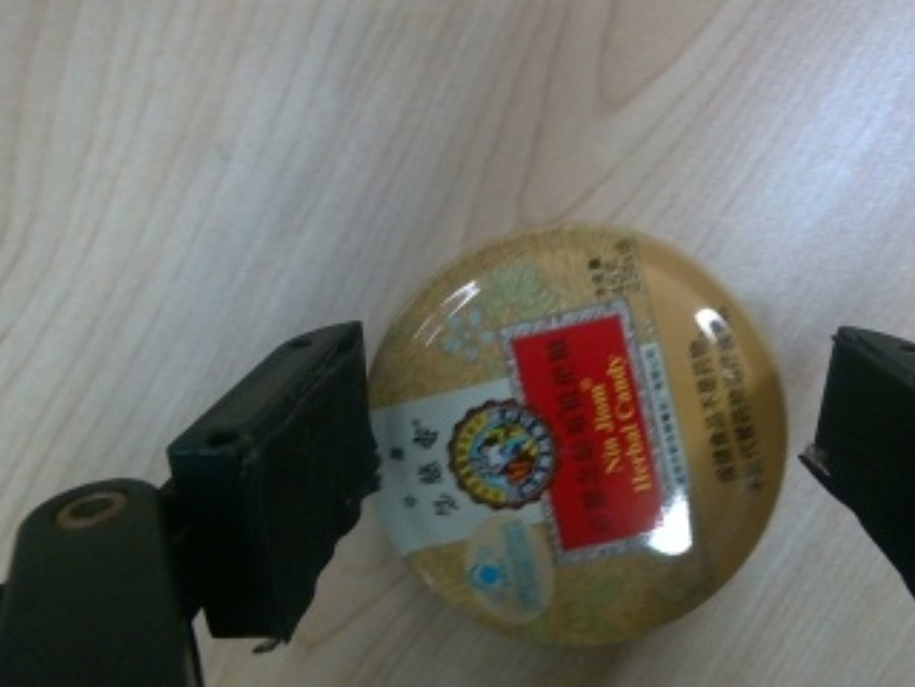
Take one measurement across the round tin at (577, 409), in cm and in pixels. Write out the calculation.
Real size ≈ 6.9 cm
Endpoints: (563, 227), (596, 643)
Apparent size = √((596 − 563)² + (643 − 227)²) = 417 px
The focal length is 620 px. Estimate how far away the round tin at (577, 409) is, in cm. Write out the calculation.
Depth = focal length × real size ÷ apparent size = 620 × 6.9 ÷ 417 = 10.3 cm
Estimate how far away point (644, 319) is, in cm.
9.9
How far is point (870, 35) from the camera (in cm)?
11.6
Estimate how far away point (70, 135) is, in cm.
12.3
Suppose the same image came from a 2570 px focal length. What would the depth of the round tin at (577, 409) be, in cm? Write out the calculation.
Depth = focal length × real size ÷ apparent size = 2570 × 6.9 ÷ 417 = 42.5 cm
